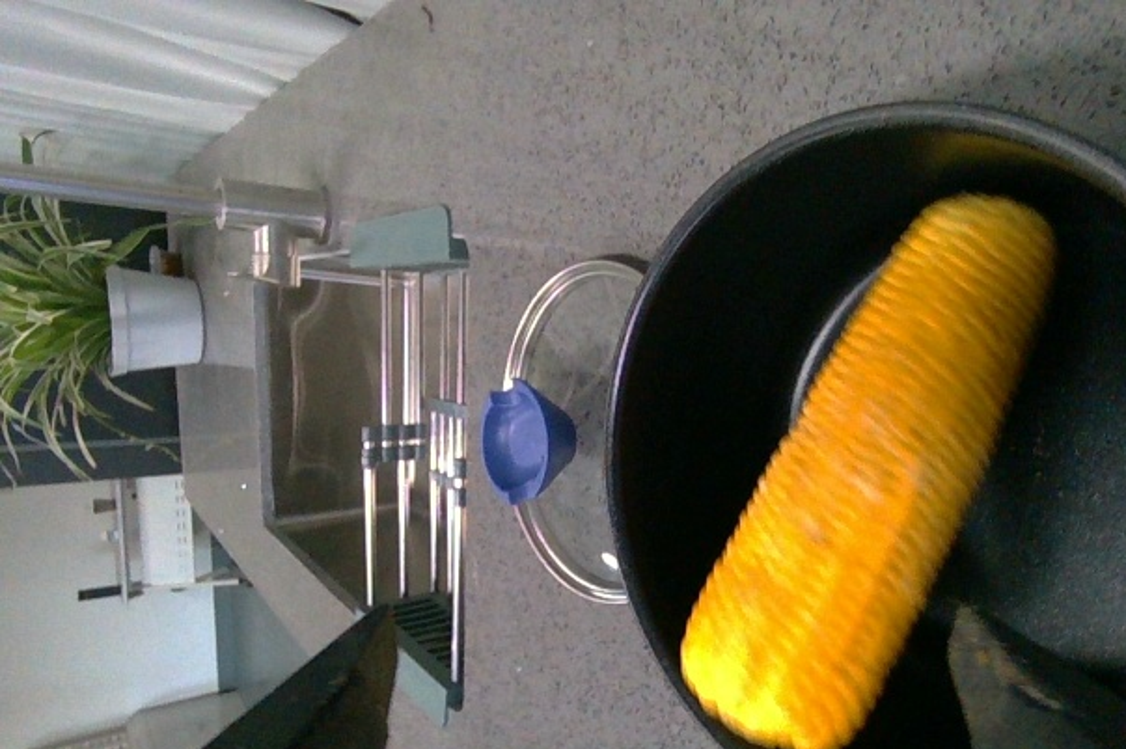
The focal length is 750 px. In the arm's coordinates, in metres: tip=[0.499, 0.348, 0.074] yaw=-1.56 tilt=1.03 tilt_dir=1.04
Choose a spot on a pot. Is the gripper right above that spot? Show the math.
Pot: at (1074, 544)
Where the gripper would land: (1123, 527)
Gap right in the picture ≈ -0.012 m
Gap up in the picture ≈ -0.007 m
Picture right, in the arm's axes = (cos(yaw), sin(yaw)) = (cos(-1.56), sin(-1.56)) = (0.011, -1.000)
Picture up, in the arm's axes = (-sin(yaw), cos(yaw)) = (1.000, 0.011)
Move = gap right × picture right + gap up × picture up = -0.012 × (0.011, -1.000) + (-0.007) × (1.000, 0.011) = (-0.007, 0.012) m
Target = tip + move = (0.499, 0.348) + (-0.007, 0.012) = (0.492, 0.360) m
Distance to move = √((-0.007)² + 0.012²) = 0.014 m
Lined up (within 0.02 m)? 0.014 < 0.02, so yes
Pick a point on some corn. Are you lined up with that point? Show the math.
Corn: at (810, 604)
Where the gripper would land: (1123, 527)
Gap right in the picture ≈ -0.039 m
Gap up in the picture ≈ -0.019 m
Picture right, in the arm's axes = (cos(yaw), sin(yaw)) = (cos(-1.56), sin(-1.56)) = (0.011, -1.000)
Picture up, in the arm's axes = (-sin(yaw), cos(yaw)) = (1.000, 0.011)
Move = gap right × picture right + gap up × picture up = -0.039 × (0.011, -1.000) + (-0.019) × (1.000, 0.011) = (-0.019, 0.039) m
Target = tip + move = (0.499, 0.348) + (-0.019, 0.039) = (0.480, 0.387) m
Distance to move = √((-0.019)² + 0.039²) = 0.043 m
Lined up (within 0.02 m)? 0.043 ≥ 0.02, so no
